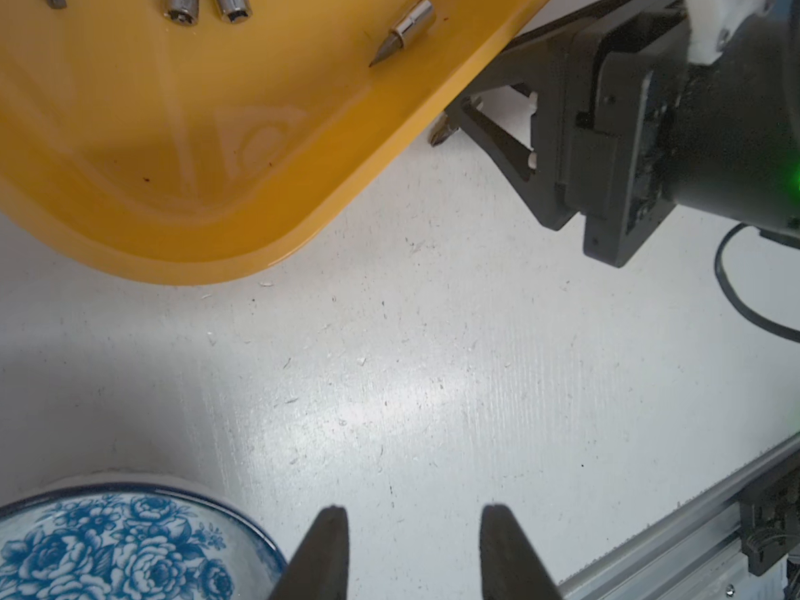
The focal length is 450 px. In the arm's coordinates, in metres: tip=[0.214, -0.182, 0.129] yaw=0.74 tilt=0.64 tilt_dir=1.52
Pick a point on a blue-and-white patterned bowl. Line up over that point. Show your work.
Blue-and-white patterned bowl: pixel (97, 557)
Spot straight below the gripper: (254, 365)
Gap right in the image ≈ -0.059 m
Gap up in the image ≈ -0.052 m
Image right, in the arm's axes = (cos(yaw), sin(yaw)) = (cos(0.74), sin(0.74)) = (0.738, 0.674)
Image up, in the arm's axes = (-sin(yaw), cos(yaw)) = (-0.674, 0.738)
Move = gap right * image right + gap up * image up = -0.059 * (0.738, 0.674) + (-0.052) * (-0.674, 0.738) = (-0.008, -0.078) m
Target = tip + move = (0.214, -0.182) + (-0.008, -0.078) = (0.206, -0.260) m
Length of the move = sqrt((-0.008)^2 + (-0.078)^2) = 0.078 m
Lined up to begin with (within 0.02 m)? 0.078 >= 0.02, so no
